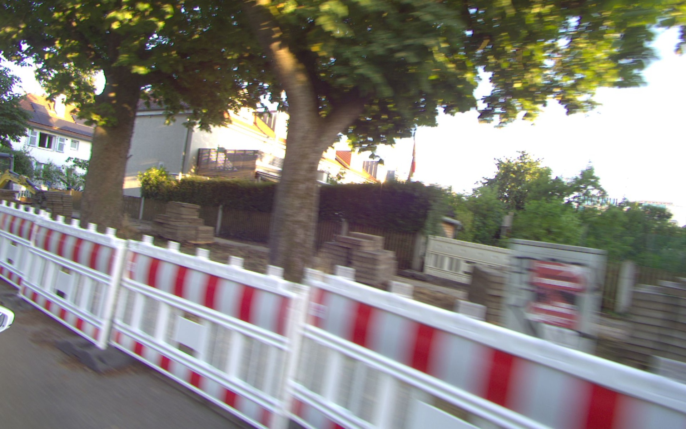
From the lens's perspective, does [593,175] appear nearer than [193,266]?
No

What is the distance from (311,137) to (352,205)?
516cm

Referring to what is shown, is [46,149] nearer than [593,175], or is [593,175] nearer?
[593,175]

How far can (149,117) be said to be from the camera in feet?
65.4

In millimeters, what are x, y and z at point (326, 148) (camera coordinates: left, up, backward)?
(298, 1174, -5662)

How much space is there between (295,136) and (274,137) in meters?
19.4

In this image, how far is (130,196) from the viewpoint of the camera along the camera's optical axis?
20.5 m

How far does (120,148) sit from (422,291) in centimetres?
757

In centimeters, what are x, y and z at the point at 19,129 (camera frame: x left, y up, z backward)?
(1610, 451, -1747)

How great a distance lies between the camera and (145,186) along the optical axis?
16.4 m

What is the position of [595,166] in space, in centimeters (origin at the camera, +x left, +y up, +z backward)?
(-1335, 296, -1879)

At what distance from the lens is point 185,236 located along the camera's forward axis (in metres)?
8.15

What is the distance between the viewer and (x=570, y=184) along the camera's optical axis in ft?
55.5

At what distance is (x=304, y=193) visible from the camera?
5.35m

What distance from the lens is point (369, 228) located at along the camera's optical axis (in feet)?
33.5

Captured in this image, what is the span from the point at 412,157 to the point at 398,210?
16.9ft

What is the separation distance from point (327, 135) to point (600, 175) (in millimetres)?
18252

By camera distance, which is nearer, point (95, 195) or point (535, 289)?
point (535, 289)

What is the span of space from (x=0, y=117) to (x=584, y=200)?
96.0ft

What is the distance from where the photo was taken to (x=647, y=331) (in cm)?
384

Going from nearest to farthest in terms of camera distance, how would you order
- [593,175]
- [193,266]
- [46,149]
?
[193,266]
[593,175]
[46,149]

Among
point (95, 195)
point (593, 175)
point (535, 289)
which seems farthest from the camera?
point (593, 175)

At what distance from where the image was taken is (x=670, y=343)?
3718 millimetres
